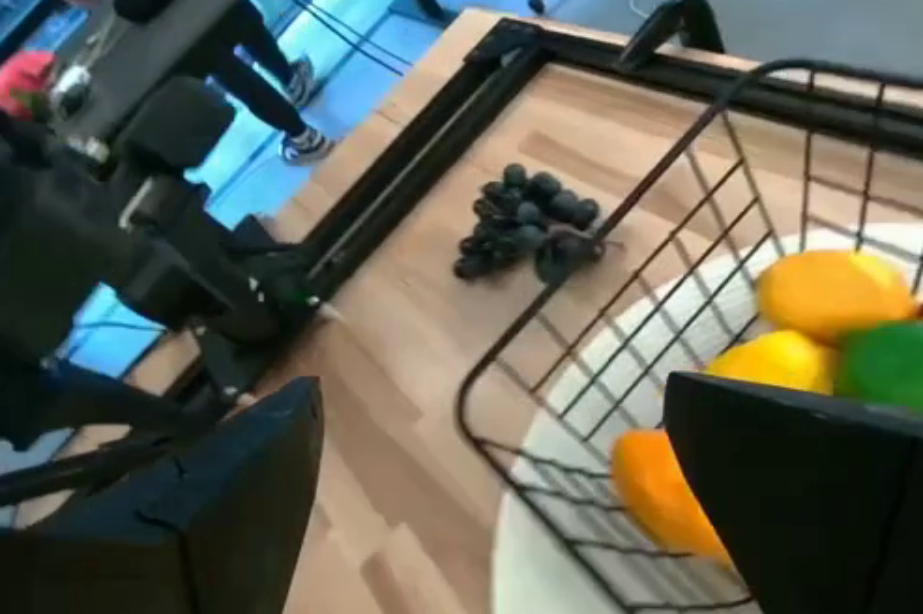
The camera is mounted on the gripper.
<question>Going 10 inches along the direction the fingers point: short of the produce seen at column 646, row 474 still? Yes or no?</question>
<answer>No</answer>
<question>The produce seen at column 646, row 474 is the target. How far do I shift sideways and vertically to align?</question>
<answer>3.3 inches to the right and 4.8 inches down</answer>
<question>What is the Euclidean distance from the gripper fingertips to the yellow fruit seen at column 834, row 292?</question>
<answer>Around 9.8 inches</answer>
